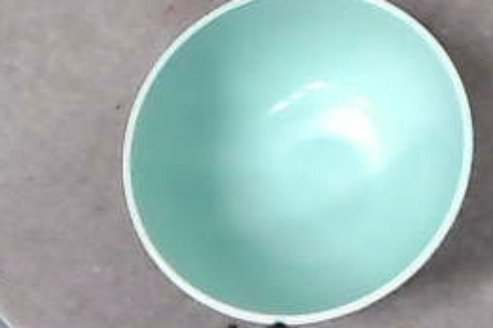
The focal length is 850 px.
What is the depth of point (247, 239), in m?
0.33
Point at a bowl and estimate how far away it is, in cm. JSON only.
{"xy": [298, 152], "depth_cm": 34.4}
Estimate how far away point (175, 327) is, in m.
0.34
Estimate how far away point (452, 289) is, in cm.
31.5
